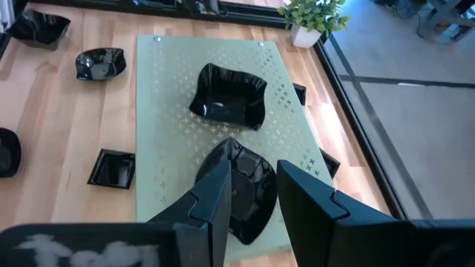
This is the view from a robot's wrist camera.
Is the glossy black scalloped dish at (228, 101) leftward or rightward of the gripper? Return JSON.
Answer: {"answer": "left"}
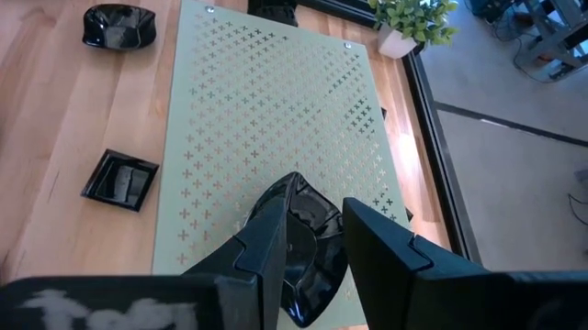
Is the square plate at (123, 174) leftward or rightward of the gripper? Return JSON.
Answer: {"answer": "left"}
